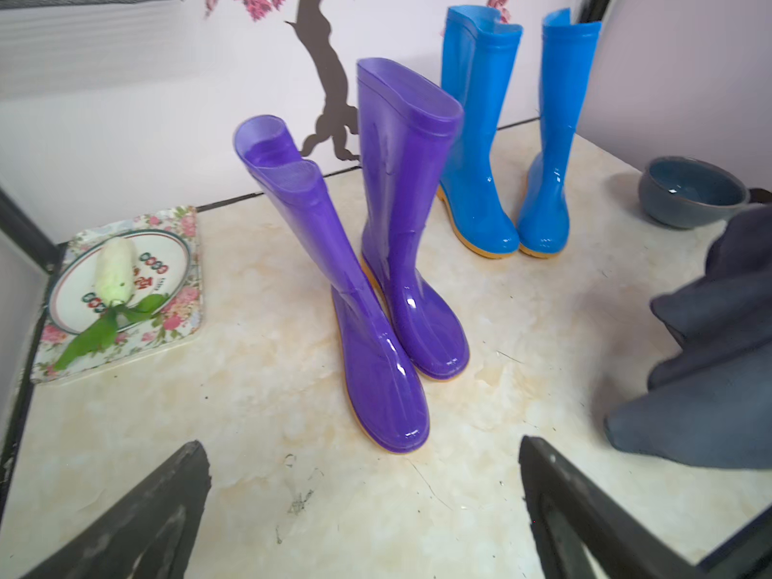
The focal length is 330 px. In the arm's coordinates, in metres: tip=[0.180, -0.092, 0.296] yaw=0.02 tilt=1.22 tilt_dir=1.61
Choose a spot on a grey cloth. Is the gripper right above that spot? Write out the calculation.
Grey cloth: pixel (727, 409)
Spot straight below the gripper: (373, 560)
Gap right in the image: about 0.297 m
Gap up in the image: about 0.080 m
Image right, in the arm's axes = (cos(yaw), sin(yaw)) = (cos(0.02), sin(0.02)) = (1.000, 0.020)
Image up, in the arm's axes = (-sin(yaw), cos(yaw)) = (-0.020, 1.000)
Move = gap right * image right + gap up * image up = 0.297 * (1.000, 0.020) + 0.080 * (-0.020, 1.000) = (0.295, 0.086) m
Target = tip + move = (0.180, -0.092) + (0.295, 0.086) = (0.475, -0.006) m
Length of the move = sqrt(0.295^2 + 0.086^2) = 0.307 m
Lined up (within 0.02 m)? 0.307 >= 0.02, so no
